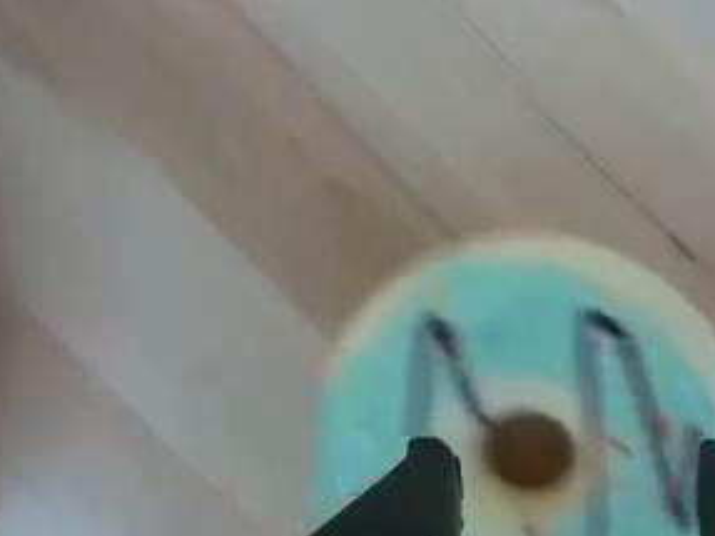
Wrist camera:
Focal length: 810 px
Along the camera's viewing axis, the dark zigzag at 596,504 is 5.4 inches out.
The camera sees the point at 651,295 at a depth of 5.1 inches.
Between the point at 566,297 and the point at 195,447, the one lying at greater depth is the point at 195,447.
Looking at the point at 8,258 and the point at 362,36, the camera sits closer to the point at 362,36.
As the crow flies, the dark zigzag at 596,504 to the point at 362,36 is 3.9 inches.
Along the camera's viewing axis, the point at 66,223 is 7.3 inches out.
